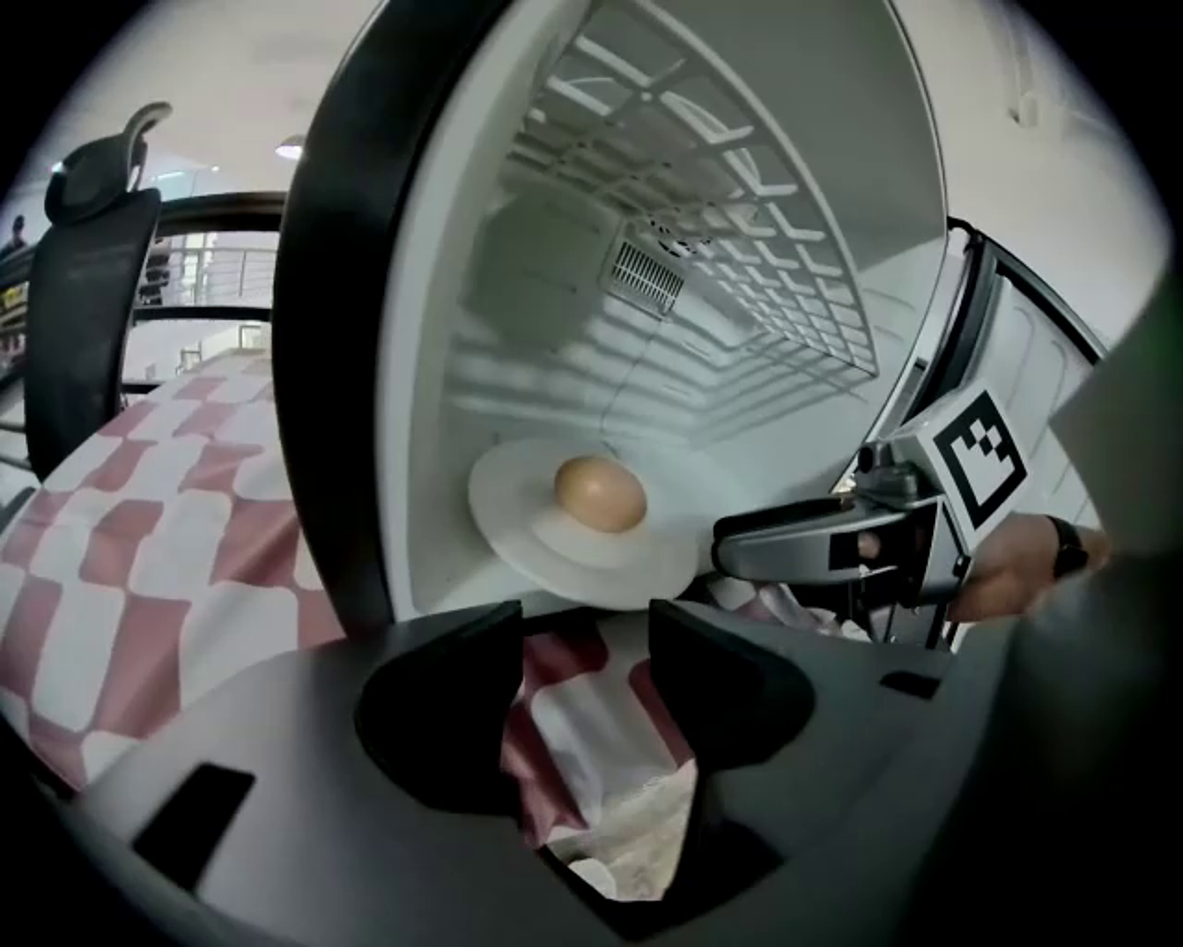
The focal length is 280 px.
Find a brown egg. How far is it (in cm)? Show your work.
Location: (601, 494)
Opposite edges: (562, 465), (638, 522)
Size in pixels = √((638 − 562)² + (522 − 465)²) = 95 px
True size ≈ 5.6 cm
Depth = focal length × true size ÷ size in pixels = 280 × 5.6 ÷ 95 = 16.5 cm
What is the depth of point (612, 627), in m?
0.176
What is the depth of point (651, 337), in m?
0.292
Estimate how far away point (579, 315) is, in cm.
24.5
